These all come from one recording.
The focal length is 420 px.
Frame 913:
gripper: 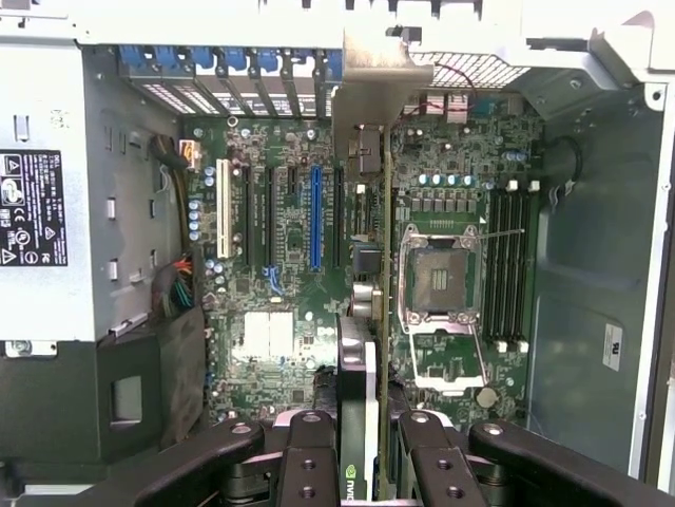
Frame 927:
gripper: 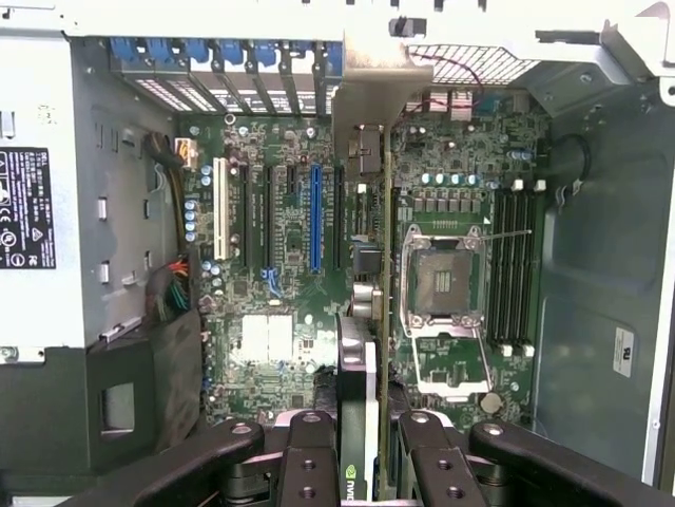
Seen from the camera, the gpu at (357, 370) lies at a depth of 12.6cm.
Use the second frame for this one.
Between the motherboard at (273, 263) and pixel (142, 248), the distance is 10.9cm.
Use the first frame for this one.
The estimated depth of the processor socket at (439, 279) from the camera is 38.4cm.
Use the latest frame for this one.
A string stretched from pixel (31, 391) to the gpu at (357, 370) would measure 20.6cm.
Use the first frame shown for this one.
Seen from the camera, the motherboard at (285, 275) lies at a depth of 38.0cm.
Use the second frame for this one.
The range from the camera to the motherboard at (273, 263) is 36.8cm.
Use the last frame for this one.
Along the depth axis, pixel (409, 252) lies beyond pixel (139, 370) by 11.9cm.
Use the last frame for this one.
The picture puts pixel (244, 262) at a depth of 36.4cm.
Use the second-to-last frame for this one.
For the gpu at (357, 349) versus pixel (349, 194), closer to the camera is the gpu at (357, 349).
